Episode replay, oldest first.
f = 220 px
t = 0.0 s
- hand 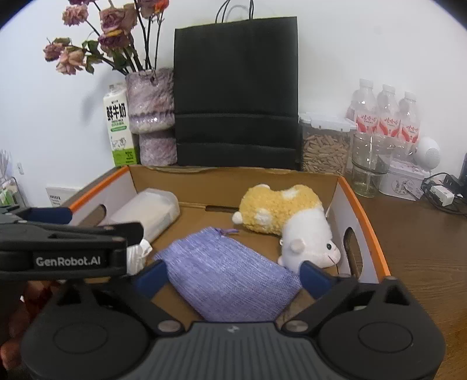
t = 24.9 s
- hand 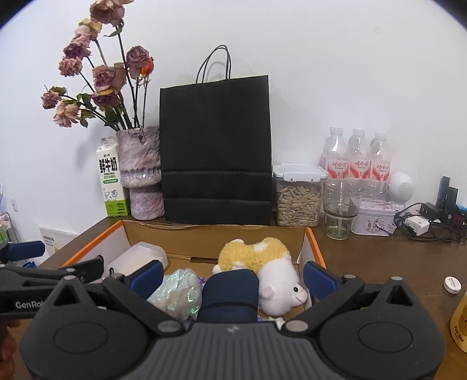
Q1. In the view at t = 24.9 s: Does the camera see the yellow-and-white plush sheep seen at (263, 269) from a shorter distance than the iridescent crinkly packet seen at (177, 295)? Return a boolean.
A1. false

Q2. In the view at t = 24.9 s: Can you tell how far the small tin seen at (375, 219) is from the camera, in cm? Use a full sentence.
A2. The depth of the small tin seen at (375, 219) is 40.8 centimetres.

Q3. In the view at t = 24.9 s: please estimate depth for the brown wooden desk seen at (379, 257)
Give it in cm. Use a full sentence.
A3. The brown wooden desk seen at (379, 257) sits 34.0 centimetres from the camera.

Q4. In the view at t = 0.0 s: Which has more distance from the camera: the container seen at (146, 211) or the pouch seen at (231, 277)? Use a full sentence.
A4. Measured from the camera, the farther of the pouch seen at (231, 277) and the container seen at (146, 211) is the container.

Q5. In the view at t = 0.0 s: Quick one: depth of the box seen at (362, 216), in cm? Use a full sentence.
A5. Measured from the camera, the box seen at (362, 216) is 18.8 centimetres away.

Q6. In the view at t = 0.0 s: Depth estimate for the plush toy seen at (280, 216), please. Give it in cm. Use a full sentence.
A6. The distance between the lens and the plush toy seen at (280, 216) is 24.9 centimetres.

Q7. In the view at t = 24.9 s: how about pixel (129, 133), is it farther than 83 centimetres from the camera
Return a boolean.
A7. false

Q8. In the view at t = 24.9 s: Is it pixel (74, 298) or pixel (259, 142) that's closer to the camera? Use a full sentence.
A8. From the camera's viewpoint, the closer of pixel (74, 298) and pixel (259, 142) is pixel (74, 298).

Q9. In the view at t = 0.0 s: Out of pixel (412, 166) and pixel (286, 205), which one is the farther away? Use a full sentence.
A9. When pixel (412, 166) and pixel (286, 205) are compared by camera distance, the farther is pixel (412, 166).

